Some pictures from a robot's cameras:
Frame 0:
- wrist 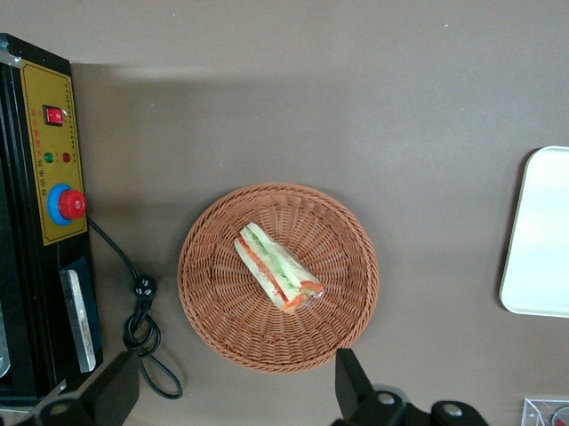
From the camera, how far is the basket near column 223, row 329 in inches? Depth: 21.2 in.
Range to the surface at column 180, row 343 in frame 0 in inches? Estimated at 22.9 in.
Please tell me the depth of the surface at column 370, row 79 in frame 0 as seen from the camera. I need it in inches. The surface at column 370, row 79 in frame 0 sits about 19.9 in away.
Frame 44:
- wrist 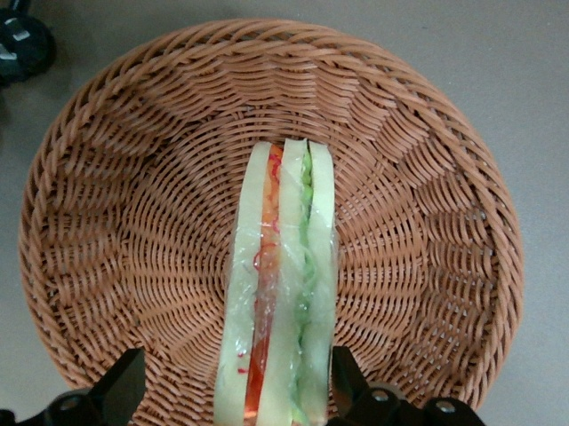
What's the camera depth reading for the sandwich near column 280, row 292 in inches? Its depth is about 5.9 in.
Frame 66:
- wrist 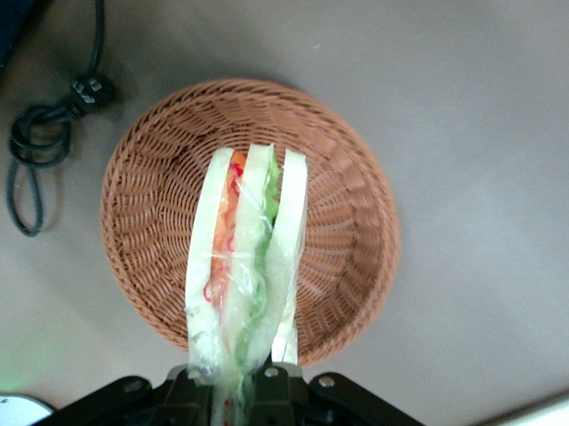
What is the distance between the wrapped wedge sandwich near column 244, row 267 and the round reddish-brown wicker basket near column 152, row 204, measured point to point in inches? Roughly 11.0 in in a straight line.
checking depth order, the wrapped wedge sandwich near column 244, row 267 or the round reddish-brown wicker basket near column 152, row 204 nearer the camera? The wrapped wedge sandwich is nearer the lens.
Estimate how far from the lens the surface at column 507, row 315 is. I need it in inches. 14.4 in, roughly.
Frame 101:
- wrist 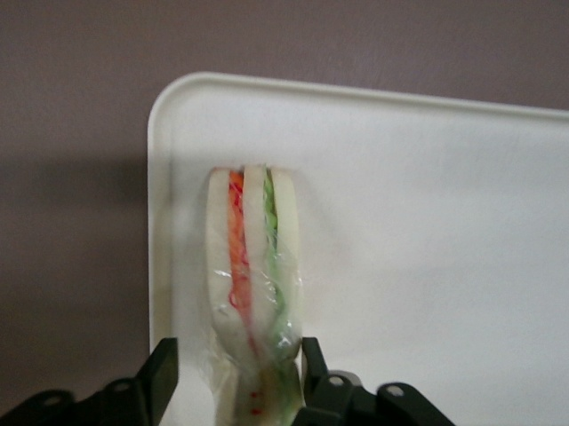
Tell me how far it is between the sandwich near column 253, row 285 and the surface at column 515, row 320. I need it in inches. My estimate is 8.9 in.
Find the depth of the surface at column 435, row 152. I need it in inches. It's 9.0 in away.
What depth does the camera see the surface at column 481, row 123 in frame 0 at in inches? It's 20.2 in away.
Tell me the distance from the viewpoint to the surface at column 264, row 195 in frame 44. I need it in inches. Its depth is about 7.0 in.
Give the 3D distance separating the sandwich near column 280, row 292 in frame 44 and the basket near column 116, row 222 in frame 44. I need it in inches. Around 5.9 in, point to point.
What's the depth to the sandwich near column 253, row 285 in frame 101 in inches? Depth: 6.1 in.
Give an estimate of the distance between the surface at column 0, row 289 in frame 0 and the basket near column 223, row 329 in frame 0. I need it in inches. It's about 11.4 in.
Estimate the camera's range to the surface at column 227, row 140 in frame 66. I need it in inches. About 13.5 in.
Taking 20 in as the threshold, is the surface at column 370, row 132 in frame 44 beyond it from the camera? nope
